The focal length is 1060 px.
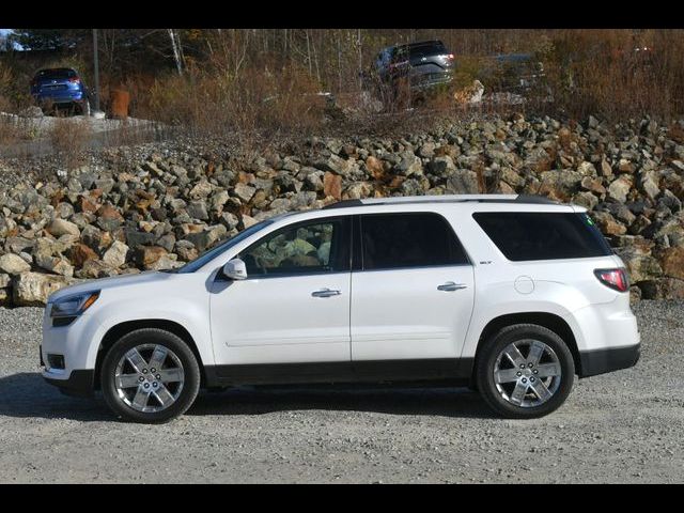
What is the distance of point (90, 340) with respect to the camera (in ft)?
28.3

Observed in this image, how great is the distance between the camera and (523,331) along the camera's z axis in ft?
28.3

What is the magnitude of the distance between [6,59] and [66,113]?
66.5 feet

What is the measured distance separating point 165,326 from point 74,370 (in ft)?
2.68

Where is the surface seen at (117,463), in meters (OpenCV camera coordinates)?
(-1.55, 1.42, 7.31)

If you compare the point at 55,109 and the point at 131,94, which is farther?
the point at 131,94

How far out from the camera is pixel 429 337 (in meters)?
8.60

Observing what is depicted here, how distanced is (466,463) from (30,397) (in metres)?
4.71

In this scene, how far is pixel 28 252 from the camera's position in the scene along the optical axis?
56.2ft

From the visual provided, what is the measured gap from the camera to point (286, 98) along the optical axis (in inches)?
922

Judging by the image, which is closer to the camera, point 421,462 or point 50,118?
point 421,462

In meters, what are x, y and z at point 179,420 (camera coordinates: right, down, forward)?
(-1.35, 1.36, 8.80)

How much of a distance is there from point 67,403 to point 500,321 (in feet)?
13.1

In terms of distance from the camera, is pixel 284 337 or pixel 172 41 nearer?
pixel 284 337

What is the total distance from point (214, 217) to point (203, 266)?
34.2ft

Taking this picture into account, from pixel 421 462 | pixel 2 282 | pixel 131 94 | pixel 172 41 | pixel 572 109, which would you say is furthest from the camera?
pixel 172 41

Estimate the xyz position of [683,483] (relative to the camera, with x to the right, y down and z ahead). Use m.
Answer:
(2.12, 1.41, 6.60)

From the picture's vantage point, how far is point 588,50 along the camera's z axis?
82.3 ft

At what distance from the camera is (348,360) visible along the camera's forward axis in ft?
28.2

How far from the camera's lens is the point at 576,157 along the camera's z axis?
69.8 ft

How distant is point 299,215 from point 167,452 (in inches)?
93.8

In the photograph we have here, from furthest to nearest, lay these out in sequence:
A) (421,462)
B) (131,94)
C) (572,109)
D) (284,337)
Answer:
(131,94), (572,109), (284,337), (421,462)

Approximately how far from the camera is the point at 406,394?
9.95 metres
